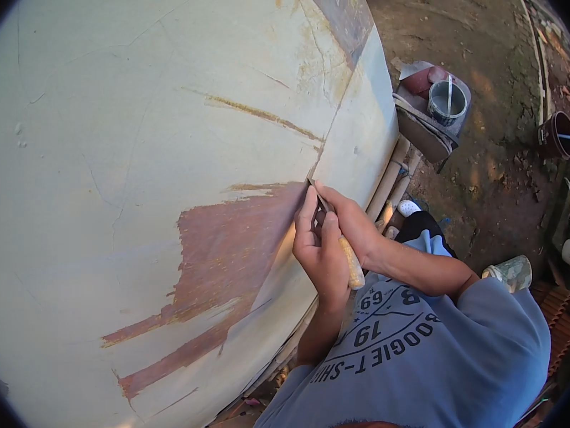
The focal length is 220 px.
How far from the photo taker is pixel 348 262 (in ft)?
0.89

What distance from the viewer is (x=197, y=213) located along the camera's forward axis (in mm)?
170

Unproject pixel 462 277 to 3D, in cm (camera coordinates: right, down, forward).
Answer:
(30.7, 11.2, 27.6)

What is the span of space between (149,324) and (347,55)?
0.40m

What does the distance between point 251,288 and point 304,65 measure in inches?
13.03

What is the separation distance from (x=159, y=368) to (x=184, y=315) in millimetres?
132

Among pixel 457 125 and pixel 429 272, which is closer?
pixel 429 272

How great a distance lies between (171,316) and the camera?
0.670 feet

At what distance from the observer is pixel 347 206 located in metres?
0.28

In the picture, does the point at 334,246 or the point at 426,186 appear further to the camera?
the point at 426,186

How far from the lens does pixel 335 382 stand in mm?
216

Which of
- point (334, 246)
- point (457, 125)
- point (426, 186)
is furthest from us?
point (426, 186)

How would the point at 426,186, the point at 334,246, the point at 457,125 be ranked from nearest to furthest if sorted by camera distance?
the point at 334,246, the point at 457,125, the point at 426,186

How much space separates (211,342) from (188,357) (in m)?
0.06

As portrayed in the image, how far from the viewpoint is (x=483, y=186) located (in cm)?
108.1

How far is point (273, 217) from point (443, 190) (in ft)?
5.01

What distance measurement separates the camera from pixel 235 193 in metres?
0.20

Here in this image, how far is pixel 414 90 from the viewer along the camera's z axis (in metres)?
0.88

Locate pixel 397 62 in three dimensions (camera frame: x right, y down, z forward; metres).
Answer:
(0.884, -1.180, 1.244)

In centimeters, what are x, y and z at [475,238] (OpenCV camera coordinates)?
(141.2, 19.5, 115.4)

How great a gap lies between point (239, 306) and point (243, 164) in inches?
10.55

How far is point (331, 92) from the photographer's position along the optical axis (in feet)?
0.79
